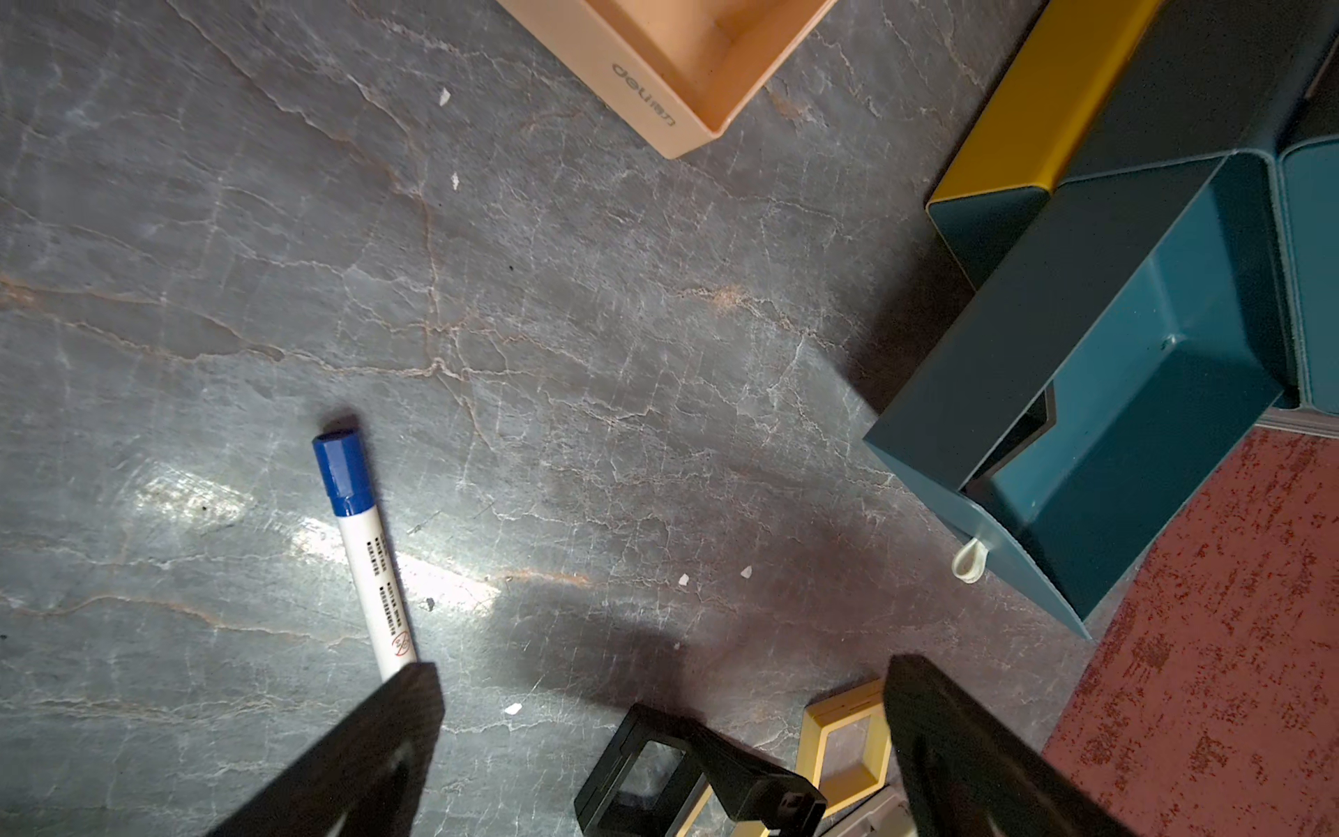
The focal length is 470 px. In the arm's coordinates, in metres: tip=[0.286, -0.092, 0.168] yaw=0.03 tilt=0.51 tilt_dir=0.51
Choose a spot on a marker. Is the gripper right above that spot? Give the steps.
Marker: at (366, 551)
Where the gripper would land: (522, 451)
Error right in the picture ≈ -0.069 m
Error up in the picture ≈ -0.027 m
Picture right, in the arm's axes = (cos(yaw), sin(yaw)) = (cos(0.03), sin(0.03)) = (1.000, 0.030)
Picture up, in the arm's axes = (-sin(yaw), cos(yaw)) = (-0.030, 1.000)
Move = error right · picture right + error up · picture up = -0.069 · (1.000, 0.030) + (-0.027) · (-0.030, 1.000) = (-0.068, -0.029) m
New position = tip + move = (0.286, -0.092) + (-0.068, -0.029) = (0.218, -0.121) m
Length of the move = √((-0.068)² + (-0.029)²) = 0.074 m
Lined up (within 0.02 m)? 0.074 ≥ 0.02, so no
